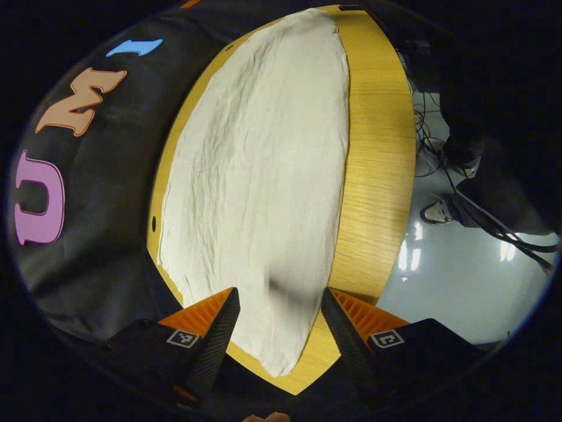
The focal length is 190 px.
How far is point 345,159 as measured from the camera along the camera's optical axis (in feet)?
0.426

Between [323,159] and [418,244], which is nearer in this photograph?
[323,159]

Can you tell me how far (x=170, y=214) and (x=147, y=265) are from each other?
0.390m

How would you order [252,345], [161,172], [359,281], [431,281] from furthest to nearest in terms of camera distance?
[431,281]
[161,172]
[252,345]
[359,281]

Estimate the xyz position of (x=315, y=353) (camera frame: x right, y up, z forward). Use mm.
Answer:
(34, -162, 133)

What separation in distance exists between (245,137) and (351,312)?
0.224m

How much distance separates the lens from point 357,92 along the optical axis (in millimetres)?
121

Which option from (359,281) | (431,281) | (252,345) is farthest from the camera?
(431,281)

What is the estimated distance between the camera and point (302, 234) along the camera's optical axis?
148mm

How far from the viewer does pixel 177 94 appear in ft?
1.710

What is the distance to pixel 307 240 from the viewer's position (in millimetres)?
145

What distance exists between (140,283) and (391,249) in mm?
770

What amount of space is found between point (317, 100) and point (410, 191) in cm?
12.2

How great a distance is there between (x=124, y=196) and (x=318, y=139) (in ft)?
2.169

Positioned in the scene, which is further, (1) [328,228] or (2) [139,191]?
(2) [139,191]

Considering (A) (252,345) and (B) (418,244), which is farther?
(B) (418,244)

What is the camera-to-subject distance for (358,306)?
0.331 feet

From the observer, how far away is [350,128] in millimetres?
127

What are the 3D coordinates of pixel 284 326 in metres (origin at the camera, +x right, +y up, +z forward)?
(0.003, -0.130, 0.153)

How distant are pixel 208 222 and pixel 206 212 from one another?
1.6cm

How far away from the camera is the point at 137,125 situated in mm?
444

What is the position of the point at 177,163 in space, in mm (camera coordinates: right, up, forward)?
(-250, 131, 388)

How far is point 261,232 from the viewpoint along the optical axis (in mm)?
176
